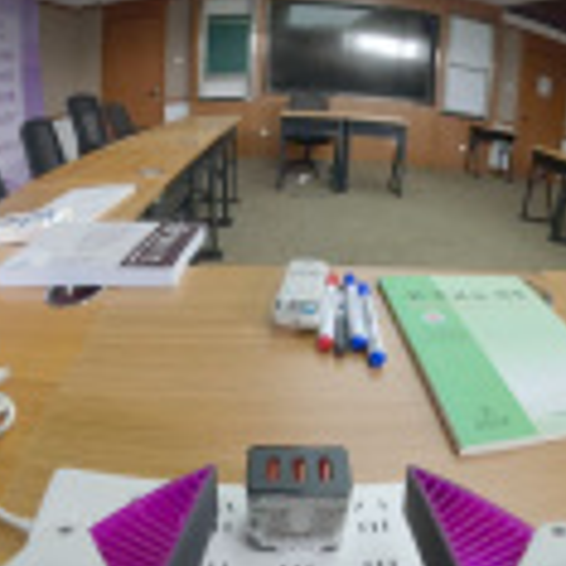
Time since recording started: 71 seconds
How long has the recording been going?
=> The recording has been going for 71 seconds.
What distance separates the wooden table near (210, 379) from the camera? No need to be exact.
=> 349 millimeters
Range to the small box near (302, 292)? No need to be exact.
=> 444 millimeters
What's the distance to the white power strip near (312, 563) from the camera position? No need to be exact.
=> 173 millimeters
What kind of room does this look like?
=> It looks like a meeting room or classroom with long tables and office chairs.
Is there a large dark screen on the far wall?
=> Yes, a large dark screen is mounted on the far wall.
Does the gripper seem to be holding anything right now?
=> No, its jaws look open, with a grey block with orange slots sitting between them but not visibly gripped.
